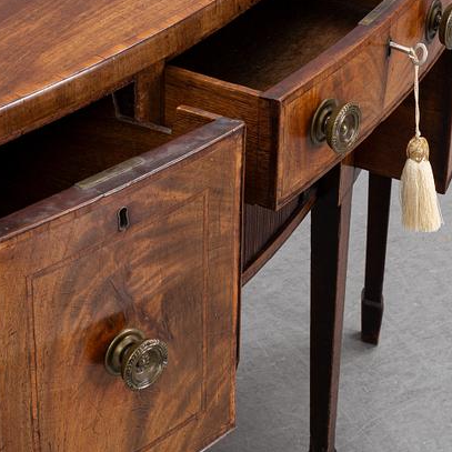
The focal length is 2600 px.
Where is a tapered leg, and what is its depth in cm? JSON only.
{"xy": [327, 324], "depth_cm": 261.0}
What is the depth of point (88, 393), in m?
2.041
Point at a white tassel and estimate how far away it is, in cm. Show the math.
Position in the image: (418, 177)
Edge pixels: (413, 50), (422, 230)
Size in pixels = √((422 − 413)² + (230 − 50)²) = 180 px
True size ≈ 16.4 cm
Distance from the camera = focal length × true size / size in pixels = 2600 × 16.4 / 180 = 236.9 cm
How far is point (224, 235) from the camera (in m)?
2.095
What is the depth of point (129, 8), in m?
2.177
